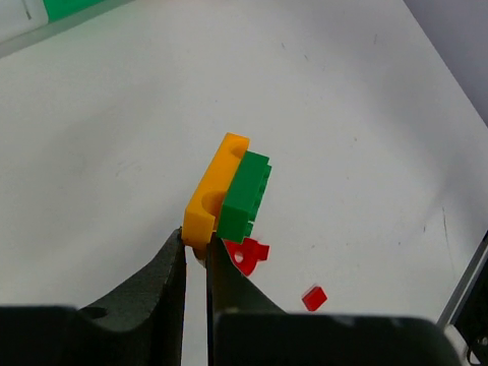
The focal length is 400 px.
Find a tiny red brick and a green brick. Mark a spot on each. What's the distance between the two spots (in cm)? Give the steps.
Tiny red brick: at (314, 296), depth ≈ 42.1 cm
Green brick: at (242, 199), depth ≈ 12.7 cm
Offset in the image plane ≈ 14.7 cm
Depth offset = 42.1 - 12.7 = 29.4 cm
Distance = sqrt(offset in the image plane^2 + depth offset^2) = sqrt(14.7^2 + 29.4^2) = 32.9 cm
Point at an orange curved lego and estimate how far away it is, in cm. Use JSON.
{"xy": [199, 222], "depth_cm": 12.6}
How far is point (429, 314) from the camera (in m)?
0.503
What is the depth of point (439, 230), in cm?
54.8
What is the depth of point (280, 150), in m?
0.455
